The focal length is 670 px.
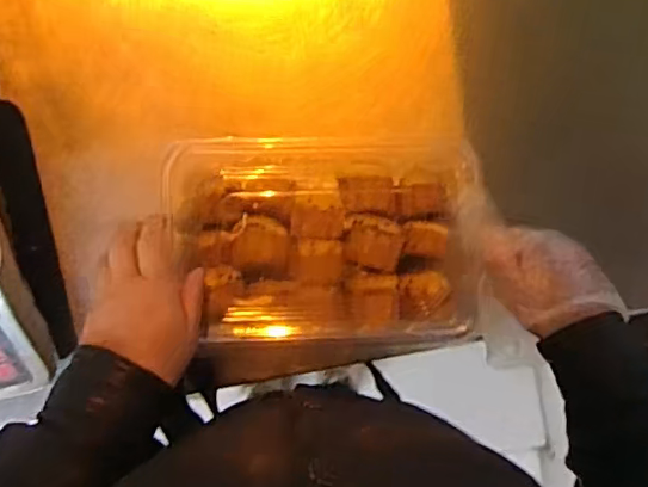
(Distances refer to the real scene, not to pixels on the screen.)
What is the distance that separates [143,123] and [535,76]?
0.361m

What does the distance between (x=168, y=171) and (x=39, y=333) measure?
16.0 centimetres

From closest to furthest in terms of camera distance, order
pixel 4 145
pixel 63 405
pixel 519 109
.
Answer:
pixel 63 405
pixel 4 145
pixel 519 109

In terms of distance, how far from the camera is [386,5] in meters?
0.592

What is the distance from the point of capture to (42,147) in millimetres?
572

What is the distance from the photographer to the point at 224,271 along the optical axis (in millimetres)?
500

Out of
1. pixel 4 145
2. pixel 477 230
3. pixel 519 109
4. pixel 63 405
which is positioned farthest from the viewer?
pixel 519 109

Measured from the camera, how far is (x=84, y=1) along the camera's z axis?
58.2 cm

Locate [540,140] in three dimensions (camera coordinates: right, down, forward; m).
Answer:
(0.202, -0.097, 0.622)

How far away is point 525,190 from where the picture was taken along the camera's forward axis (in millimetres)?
626

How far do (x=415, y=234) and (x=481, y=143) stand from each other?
16.6 centimetres

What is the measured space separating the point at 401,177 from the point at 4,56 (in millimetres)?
357

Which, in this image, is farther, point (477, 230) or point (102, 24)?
point (102, 24)

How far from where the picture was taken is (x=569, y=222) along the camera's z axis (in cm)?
61.0

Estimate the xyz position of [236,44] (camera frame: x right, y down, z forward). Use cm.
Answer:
(-7.7, -17.6, 59.1)

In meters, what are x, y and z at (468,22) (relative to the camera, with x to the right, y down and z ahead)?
(0.137, -0.209, 0.629)

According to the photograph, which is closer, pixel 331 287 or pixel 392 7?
pixel 331 287

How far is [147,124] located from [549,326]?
14.55 inches

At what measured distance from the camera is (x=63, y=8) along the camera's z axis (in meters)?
0.582

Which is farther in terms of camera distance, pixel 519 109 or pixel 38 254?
pixel 519 109

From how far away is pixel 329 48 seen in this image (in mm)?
590

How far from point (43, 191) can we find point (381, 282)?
0.299m

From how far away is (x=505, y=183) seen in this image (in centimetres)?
62.9
